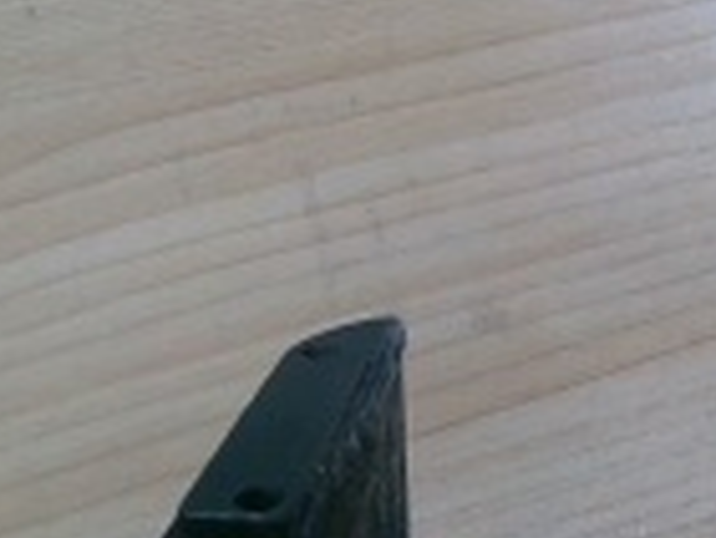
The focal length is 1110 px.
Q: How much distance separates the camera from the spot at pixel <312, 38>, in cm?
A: 20.7cm
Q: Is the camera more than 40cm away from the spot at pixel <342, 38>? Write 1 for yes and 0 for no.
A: 0
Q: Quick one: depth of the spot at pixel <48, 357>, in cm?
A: 16.5cm
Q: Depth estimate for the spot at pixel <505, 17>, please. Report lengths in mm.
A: 206mm
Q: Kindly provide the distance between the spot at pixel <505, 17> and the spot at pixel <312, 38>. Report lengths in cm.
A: 3.5cm
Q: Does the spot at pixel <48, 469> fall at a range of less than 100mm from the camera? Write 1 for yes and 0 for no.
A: 0
